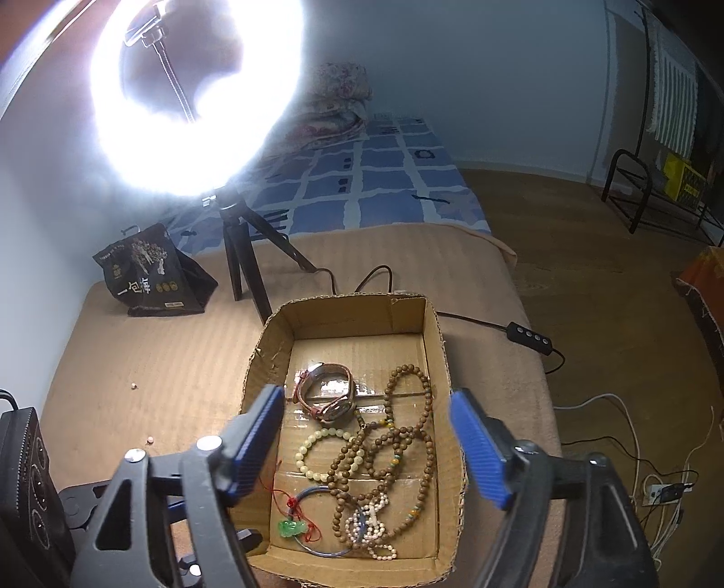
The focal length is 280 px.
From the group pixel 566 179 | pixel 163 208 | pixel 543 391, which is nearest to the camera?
pixel 543 391

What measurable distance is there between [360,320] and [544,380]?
231mm

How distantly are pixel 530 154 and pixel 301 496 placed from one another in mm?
1817

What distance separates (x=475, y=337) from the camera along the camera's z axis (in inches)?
12.38

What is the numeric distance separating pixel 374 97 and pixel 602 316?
139.2 centimetres

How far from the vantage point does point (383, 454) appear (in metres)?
0.237

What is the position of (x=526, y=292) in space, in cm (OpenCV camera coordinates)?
(50.6, -6.7, 76.8)

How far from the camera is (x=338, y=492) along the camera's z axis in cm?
20.7

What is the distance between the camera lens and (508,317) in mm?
328

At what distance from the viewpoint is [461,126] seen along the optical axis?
3.867 feet

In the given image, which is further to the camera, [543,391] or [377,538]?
[543,391]

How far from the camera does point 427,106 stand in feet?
3.662

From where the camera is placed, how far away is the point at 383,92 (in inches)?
42.18

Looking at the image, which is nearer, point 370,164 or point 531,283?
point 370,164

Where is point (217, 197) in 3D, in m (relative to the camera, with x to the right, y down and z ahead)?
(-0.160, -0.126, 0.253)

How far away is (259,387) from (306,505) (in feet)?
0.407

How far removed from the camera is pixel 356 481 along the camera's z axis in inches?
8.73
